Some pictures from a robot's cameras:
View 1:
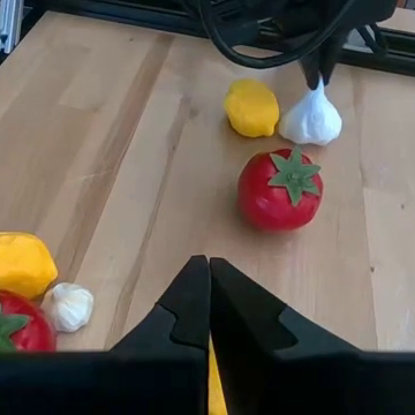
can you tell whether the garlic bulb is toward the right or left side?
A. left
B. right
B

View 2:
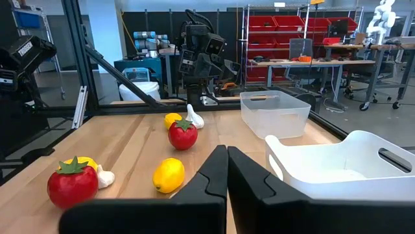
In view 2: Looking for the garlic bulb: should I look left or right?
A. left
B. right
A

